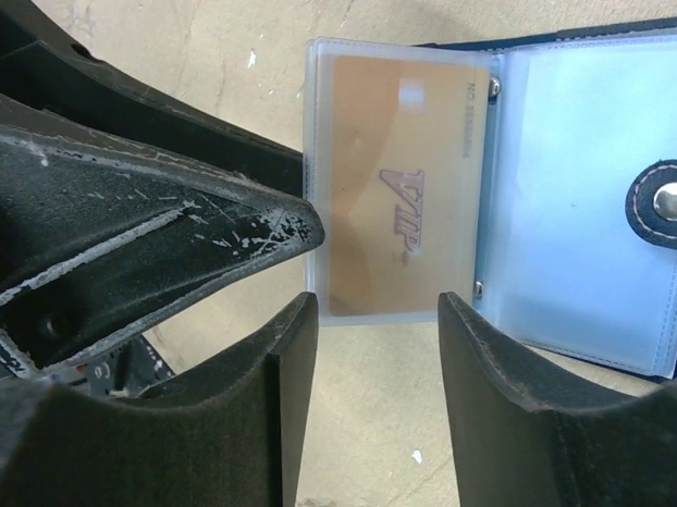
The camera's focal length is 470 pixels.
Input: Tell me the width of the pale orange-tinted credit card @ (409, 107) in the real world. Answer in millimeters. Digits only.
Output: 50
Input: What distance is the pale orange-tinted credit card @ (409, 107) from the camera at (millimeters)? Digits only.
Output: 147
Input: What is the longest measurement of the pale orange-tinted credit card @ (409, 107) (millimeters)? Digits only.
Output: 80
